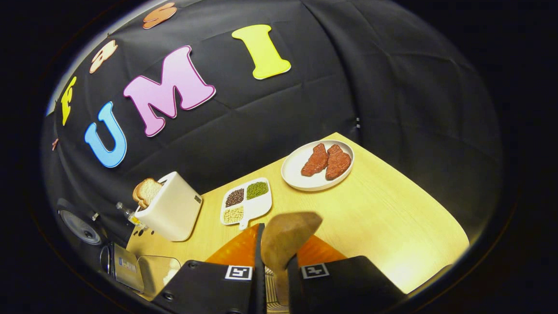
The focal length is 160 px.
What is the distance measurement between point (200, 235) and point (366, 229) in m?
0.407

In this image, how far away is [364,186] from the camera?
0.965ft

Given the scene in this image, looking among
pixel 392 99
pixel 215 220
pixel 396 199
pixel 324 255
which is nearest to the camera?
pixel 324 255

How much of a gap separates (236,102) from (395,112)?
0.674 m

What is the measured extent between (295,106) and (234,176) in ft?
1.392

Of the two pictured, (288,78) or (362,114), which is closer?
(288,78)

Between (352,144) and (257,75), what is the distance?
0.439 meters

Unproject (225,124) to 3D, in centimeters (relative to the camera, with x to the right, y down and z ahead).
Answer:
(-20.1, -14.0, 55.1)

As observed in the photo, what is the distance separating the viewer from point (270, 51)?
47.9 cm

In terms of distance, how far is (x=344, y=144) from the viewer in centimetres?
39.4

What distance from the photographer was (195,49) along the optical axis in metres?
0.391

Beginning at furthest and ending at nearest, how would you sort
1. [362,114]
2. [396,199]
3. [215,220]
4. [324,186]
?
[362,114], [215,220], [324,186], [396,199]

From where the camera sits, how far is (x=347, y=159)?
0.355 metres

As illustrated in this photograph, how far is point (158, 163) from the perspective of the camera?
20.49 inches

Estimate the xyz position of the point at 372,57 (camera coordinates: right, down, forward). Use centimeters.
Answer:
(40.4, -47.7, 43.2)

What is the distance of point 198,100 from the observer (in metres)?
0.485

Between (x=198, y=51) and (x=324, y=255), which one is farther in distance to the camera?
(x=198, y=51)

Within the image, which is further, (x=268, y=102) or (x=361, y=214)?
(x=268, y=102)

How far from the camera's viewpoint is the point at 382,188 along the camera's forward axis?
0.267 meters

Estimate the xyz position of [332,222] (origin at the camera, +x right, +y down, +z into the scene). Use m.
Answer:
(0.102, 0.139, 0.257)

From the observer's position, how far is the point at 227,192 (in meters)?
0.462

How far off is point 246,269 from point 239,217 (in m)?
0.306

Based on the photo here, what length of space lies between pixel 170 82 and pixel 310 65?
574mm
